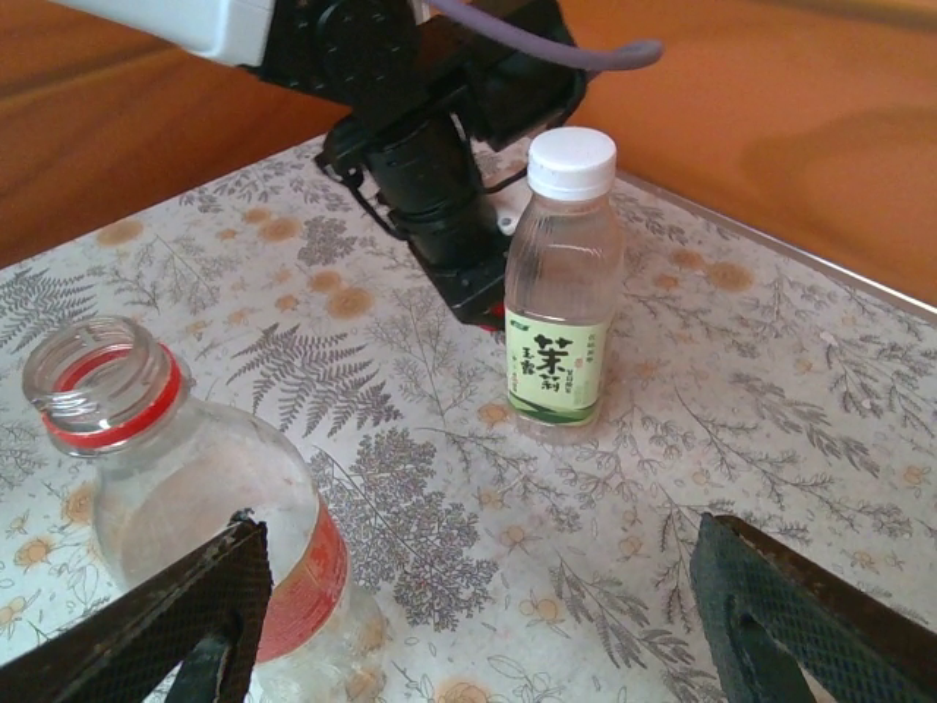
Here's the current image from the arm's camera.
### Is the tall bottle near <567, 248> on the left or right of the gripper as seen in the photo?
right

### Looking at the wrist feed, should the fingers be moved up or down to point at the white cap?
up

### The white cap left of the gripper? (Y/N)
N

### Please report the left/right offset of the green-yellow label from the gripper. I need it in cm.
4.4 to the right

